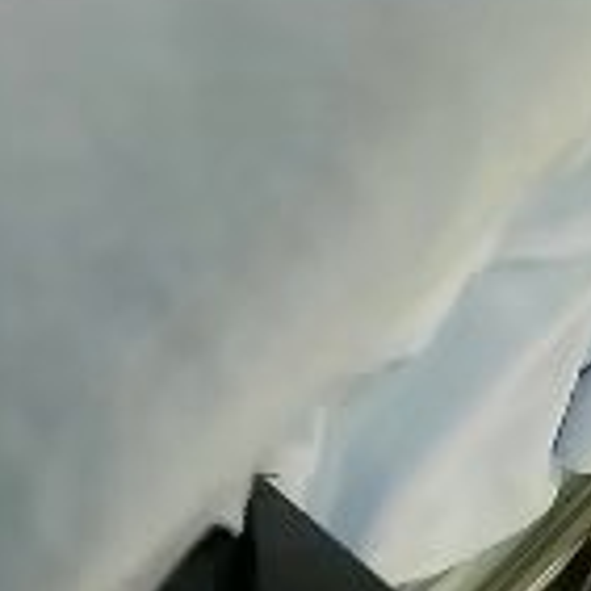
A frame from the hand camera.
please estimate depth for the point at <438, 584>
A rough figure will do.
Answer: ~0.37 metres
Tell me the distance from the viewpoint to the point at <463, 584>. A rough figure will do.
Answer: ~0.40 metres
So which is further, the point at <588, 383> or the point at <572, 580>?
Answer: The point at <572, 580>
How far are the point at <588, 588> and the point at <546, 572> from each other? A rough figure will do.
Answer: ~0.14 metres
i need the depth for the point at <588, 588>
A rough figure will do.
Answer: ~0.57 metres
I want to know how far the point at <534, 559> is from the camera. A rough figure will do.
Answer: ~0.45 metres
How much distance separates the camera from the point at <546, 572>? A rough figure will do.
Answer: ~0.45 metres
